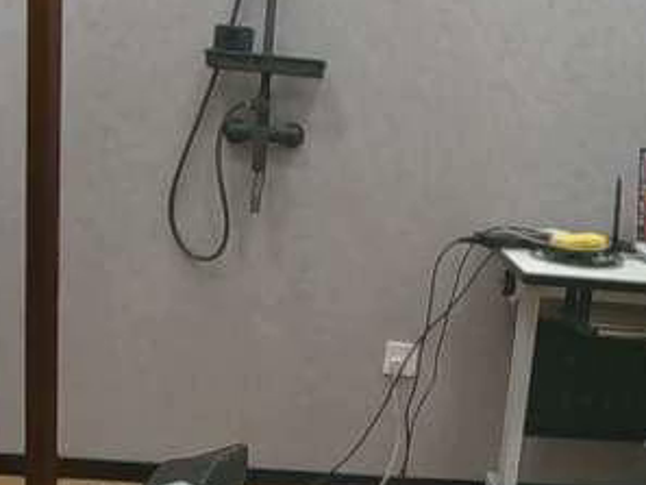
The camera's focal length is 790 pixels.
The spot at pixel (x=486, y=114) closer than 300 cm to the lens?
Yep.
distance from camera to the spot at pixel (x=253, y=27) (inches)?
71.7 in.
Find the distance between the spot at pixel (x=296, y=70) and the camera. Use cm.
176.1 cm.
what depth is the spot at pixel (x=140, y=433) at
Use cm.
199.1 cm.
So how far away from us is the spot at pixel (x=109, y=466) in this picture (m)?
2.006 m.
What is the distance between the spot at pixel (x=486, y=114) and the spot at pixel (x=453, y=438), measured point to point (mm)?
813 mm.
